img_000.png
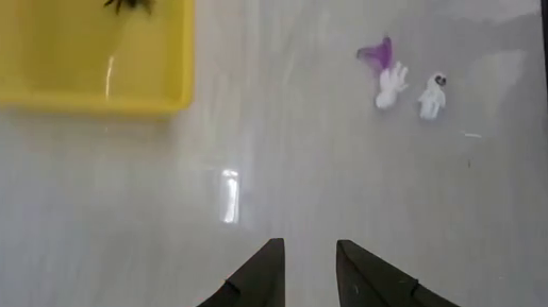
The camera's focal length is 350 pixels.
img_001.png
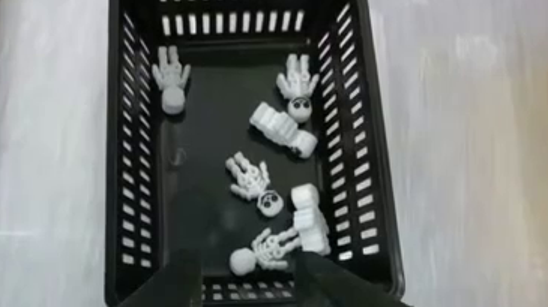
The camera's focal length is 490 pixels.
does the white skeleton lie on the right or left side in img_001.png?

left

